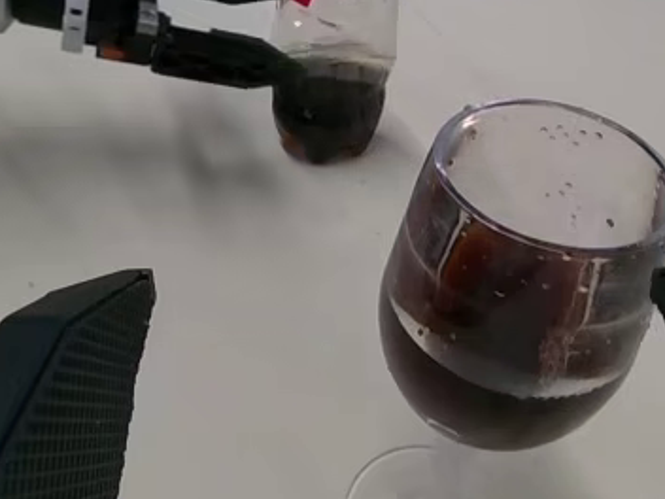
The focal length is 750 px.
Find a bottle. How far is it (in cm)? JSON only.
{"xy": [335, 21], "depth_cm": 38.6}
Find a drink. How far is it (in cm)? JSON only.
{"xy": [327, 112], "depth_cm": 42.2}
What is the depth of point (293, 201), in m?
0.433
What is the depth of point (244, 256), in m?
0.395
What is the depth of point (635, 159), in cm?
18.7
